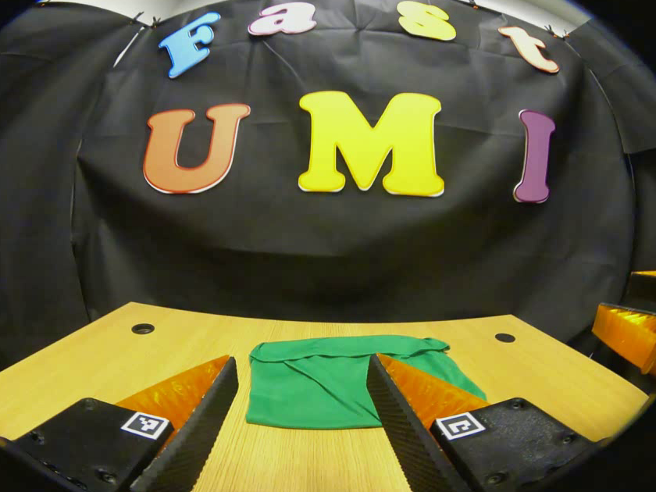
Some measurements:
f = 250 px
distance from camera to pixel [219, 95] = 518 mm
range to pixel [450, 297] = 571 mm
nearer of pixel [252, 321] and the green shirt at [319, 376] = the green shirt at [319, 376]
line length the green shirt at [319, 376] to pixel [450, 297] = 405 mm
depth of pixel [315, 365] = 376 mm
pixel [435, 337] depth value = 497 mm
